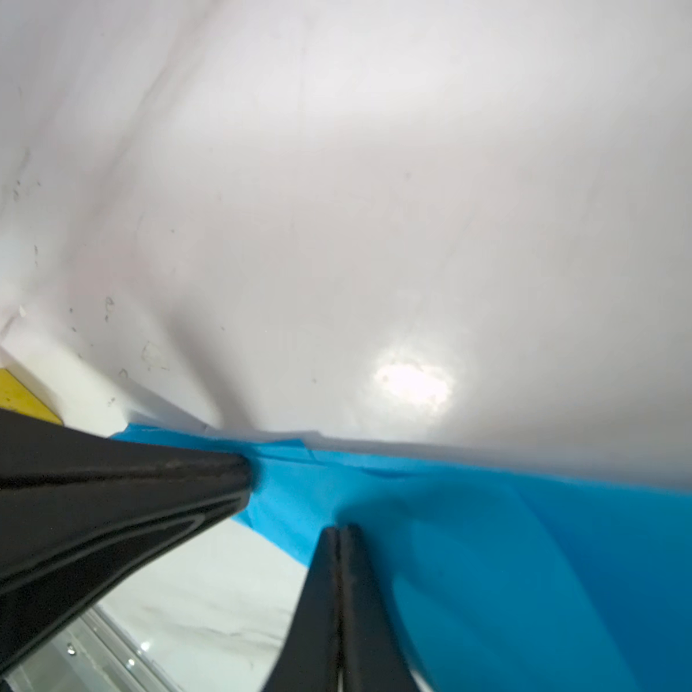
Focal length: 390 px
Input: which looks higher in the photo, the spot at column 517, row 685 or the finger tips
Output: In the photo, the finger tips appear higher than the spot at column 517, row 685.
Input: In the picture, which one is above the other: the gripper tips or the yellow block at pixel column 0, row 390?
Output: The yellow block at pixel column 0, row 390 appears above the gripper tips in the picture.
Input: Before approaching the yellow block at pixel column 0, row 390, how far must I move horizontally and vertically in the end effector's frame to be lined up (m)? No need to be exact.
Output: Move the gripper 0.16 m left and 0.02 m down.
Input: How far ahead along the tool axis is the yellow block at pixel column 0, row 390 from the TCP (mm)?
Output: Still 93 mm.
